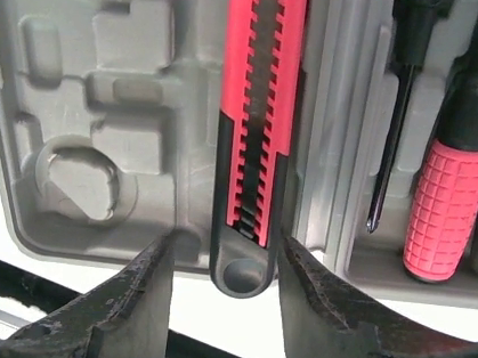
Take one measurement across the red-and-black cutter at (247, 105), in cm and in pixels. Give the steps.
Physical size ≈ 2.3 cm
Edges: (222, 104), (293, 109)
Size in pixels = √((293 − 222)² + (109 − 104)²) = 71 px
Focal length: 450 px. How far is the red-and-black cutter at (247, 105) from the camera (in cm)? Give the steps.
Distance from the camera = focal length × physical size / size in pixels = 450 × 2.3 / 71 = 14.6 cm
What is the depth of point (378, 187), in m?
0.16
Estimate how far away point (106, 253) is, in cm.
18.8
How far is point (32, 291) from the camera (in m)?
0.23
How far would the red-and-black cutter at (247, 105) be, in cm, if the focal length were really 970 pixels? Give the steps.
Distance from the camera = focal length × physical size / size in pixels = 970 × 2.3 / 71 = 31.4 cm
